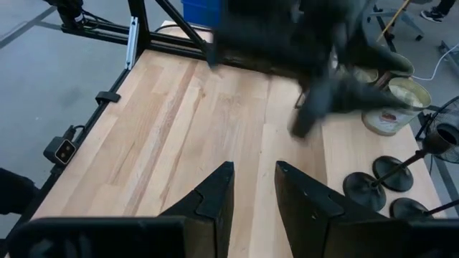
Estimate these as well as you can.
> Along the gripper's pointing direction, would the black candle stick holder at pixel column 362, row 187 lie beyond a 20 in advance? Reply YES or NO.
NO
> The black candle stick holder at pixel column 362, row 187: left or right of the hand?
right
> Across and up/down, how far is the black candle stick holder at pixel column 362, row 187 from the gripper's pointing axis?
right 8.1 in and down 6.5 in
